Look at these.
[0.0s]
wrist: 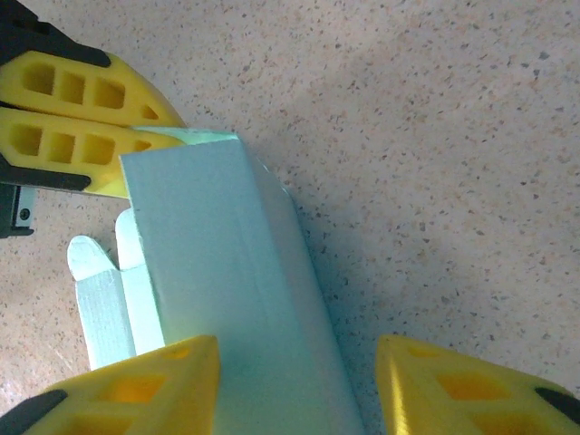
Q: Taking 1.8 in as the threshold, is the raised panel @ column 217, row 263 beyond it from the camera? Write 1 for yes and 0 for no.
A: 1
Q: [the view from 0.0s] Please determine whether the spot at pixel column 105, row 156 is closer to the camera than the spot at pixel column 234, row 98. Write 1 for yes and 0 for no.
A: 1
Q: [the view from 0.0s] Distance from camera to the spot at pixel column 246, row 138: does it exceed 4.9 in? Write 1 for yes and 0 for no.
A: 1
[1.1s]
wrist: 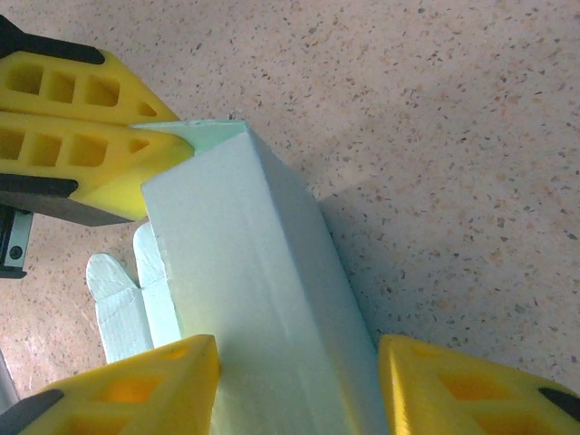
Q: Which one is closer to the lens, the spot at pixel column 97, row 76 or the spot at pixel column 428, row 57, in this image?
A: The spot at pixel column 97, row 76.
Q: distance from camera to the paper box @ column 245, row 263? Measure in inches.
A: 3.8 in.
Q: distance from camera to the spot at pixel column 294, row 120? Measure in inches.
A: 8.5 in.
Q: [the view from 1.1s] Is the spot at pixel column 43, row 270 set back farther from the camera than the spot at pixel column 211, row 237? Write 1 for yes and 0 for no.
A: 1
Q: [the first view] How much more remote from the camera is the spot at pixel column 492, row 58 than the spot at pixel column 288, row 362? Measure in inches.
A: 3.3 in.
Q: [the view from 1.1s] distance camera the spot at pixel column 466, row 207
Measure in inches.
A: 6.8 in.
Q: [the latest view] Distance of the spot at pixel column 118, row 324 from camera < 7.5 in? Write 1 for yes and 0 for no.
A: 0
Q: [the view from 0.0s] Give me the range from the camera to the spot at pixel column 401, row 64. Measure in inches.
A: 8.0 in.
